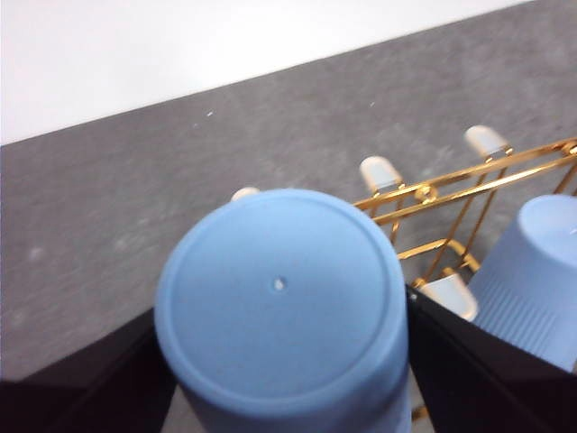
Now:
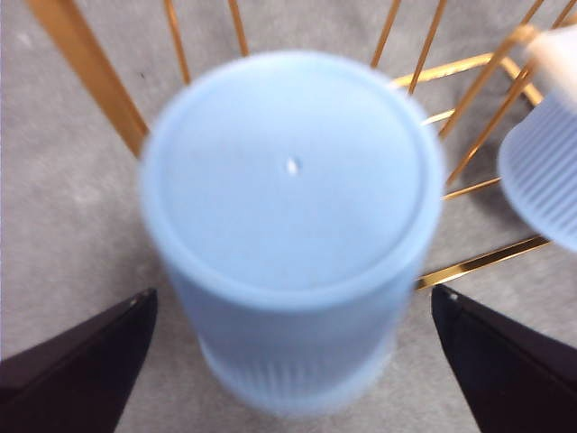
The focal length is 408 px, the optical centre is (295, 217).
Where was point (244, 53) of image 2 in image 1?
hidden
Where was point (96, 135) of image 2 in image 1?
hidden
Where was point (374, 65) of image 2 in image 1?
hidden
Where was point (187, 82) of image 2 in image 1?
hidden
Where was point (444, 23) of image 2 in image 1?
[409, 218]
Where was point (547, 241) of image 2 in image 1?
hidden
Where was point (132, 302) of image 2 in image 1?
on the gripper
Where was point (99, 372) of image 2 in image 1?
on the gripper
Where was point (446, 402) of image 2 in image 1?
out of view
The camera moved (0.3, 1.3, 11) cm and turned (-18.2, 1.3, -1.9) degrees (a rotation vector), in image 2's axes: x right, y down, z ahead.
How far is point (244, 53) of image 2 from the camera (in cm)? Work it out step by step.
Same point in image 1: hidden, so can't triangulate
Depth by eye ≈ 29.2 cm
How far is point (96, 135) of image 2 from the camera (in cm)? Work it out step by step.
Same point in image 1: hidden, so can't triangulate
Depth by eye ≈ 26.5 cm
